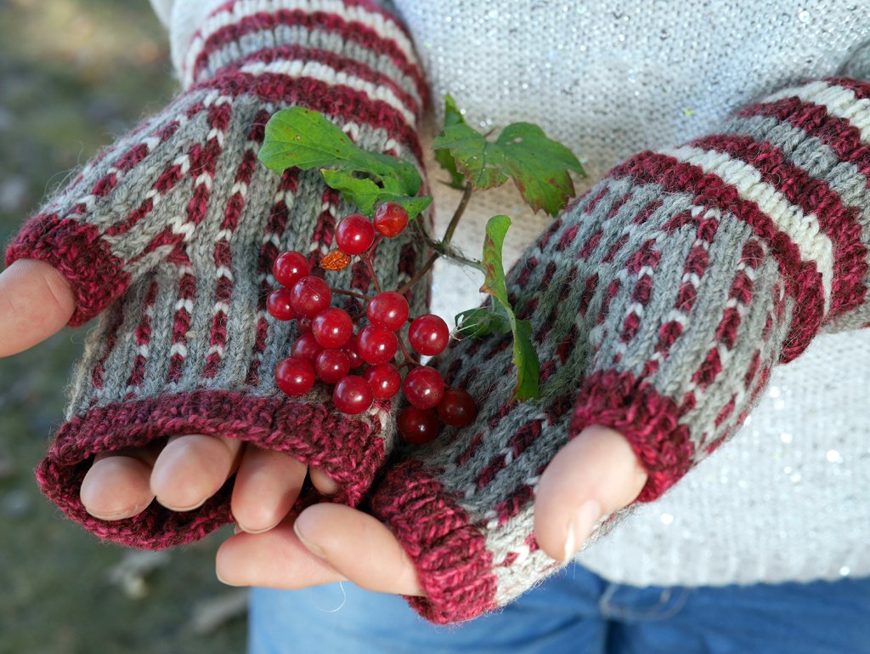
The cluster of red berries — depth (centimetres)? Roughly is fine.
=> 29
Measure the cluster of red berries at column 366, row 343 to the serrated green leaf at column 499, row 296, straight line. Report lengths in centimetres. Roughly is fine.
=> 3
